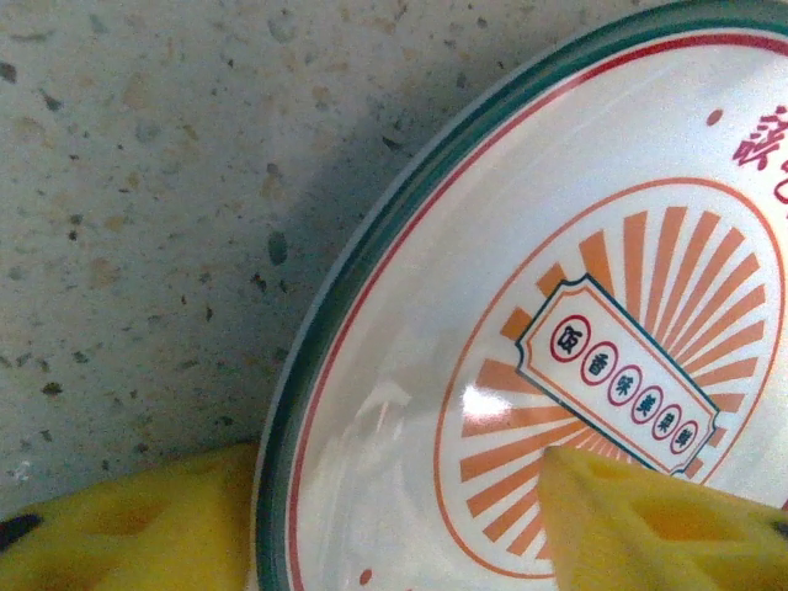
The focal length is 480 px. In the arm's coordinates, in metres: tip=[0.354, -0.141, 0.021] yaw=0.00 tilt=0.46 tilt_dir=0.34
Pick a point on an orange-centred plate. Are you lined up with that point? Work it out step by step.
Orange-centred plate: pixel (591, 283)
Spot straight below the gripper: (391, 457)
Offset right in the image ≈ 0.047 m
Offset up in the image ≈ 0.031 m
Image right, in the arm's axes = (cos(yaw), sin(yaw)) = (cos(0.00), sin(0.00)) = (1.000, 0.000)
Image up, in the arm's axes = (-sin(yaw), cos(yaw)) = (0.000, 1.000)
Move = offset right * image right + offset up * image up = 0.047 * (1.000, 0.000) + 0.031 * (0.000, 1.000) = (0.047, 0.031) m
New position = tip + move = (0.354, -0.141) + (0.047, 0.031) = (0.401, -0.110) m
Distance to move = sqrt(0.047^2 + 0.031^2) = 0.056 m
Lined up (within 0.02 m)? 0.056 >= 0.02, so no
